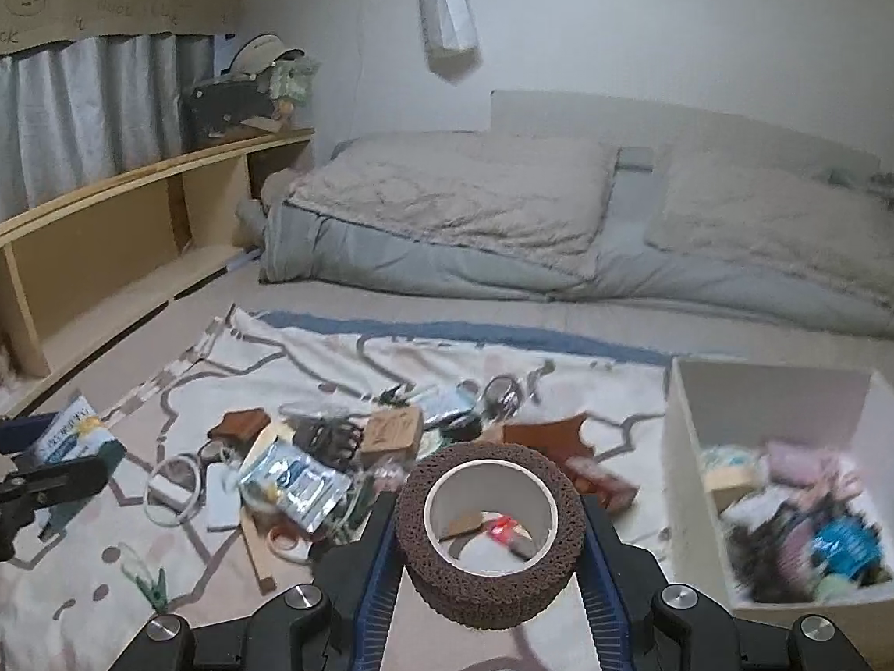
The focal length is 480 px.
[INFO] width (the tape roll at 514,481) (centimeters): 4.0
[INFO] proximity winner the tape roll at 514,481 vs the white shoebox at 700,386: tape roll
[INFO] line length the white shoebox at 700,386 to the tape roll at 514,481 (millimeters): 427
